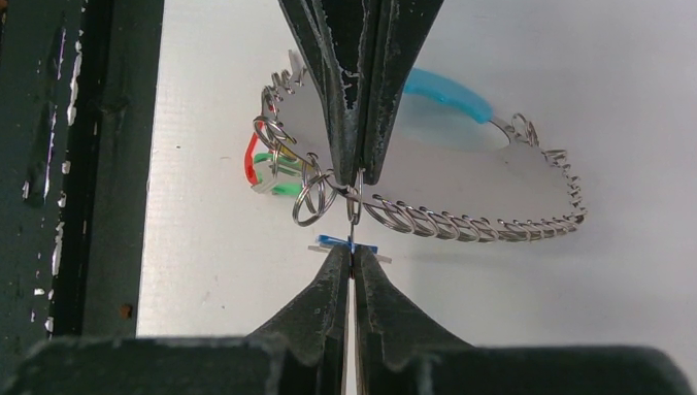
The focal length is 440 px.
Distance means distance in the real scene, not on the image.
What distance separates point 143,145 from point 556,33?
0.870 feet

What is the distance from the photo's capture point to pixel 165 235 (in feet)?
0.785

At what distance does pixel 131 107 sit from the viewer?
0.860 feet

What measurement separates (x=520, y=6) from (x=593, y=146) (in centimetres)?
10.1

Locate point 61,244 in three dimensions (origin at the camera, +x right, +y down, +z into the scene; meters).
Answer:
(-0.150, 0.025, 0.232)

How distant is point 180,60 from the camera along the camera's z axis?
9.96 inches

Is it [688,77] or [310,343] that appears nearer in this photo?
[310,343]

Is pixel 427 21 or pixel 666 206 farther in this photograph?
pixel 666 206

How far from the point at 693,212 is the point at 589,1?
0.153m

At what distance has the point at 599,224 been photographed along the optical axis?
0.880 ft

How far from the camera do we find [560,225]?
0.650 feet

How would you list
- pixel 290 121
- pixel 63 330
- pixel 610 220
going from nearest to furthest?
pixel 290 121 → pixel 63 330 → pixel 610 220

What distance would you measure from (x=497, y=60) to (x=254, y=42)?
149 mm

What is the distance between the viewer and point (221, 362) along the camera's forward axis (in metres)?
0.033

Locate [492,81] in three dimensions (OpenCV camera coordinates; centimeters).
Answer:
(8.9, -7.2, 27.4)

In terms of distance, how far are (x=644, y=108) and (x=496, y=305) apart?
16.4 cm

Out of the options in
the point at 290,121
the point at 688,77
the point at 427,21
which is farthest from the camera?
the point at 688,77

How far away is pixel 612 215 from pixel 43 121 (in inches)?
13.10

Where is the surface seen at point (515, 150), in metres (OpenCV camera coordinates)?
(0.092, -0.026, 0.242)

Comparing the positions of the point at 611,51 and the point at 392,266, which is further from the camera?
the point at 611,51

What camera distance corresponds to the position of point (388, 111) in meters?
0.123

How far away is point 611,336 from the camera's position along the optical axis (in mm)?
259

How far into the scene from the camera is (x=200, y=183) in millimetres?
245
